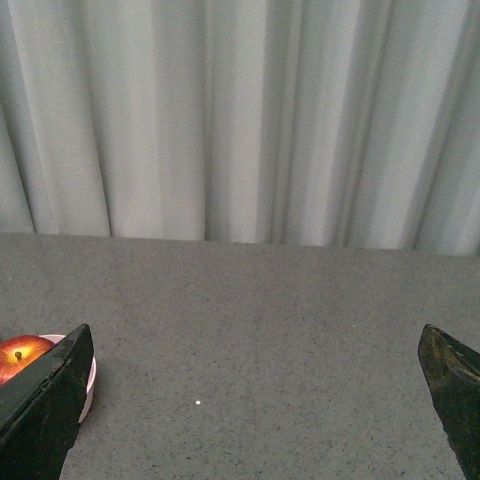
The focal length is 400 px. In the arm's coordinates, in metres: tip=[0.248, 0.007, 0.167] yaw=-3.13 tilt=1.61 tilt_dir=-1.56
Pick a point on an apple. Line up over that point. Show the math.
Apple: pixel (13, 363)
Spot straight below the gripper: below the image
Error right in the image ≈ -0.189 m
Error up in the image ≈ 0.181 m
Image right, in the arm's axes = (cos(yaw), sin(yaw)) = (cos(-3.13), sin(-3.13)) = (-1.000, -0.012)
Image up, in the arm's axes = (-sin(yaw), cos(yaw)) = (0.012, -1.000)
Move = error right · image right + error up · image up = -0.189 · (-1.000, -0.012) + 0.181 · (0.012, -1.000) = (0.191, -0.179) m
New position = tip + move = (0.248, 0.007) + (0.191, -0.179) = (0.439, -0.172) m
Distance to move = √(0.191² + (-0.179)²) = 0.262 m
Already lined up (within 0.02 m)? 0.262 ≥ 0.02, so no
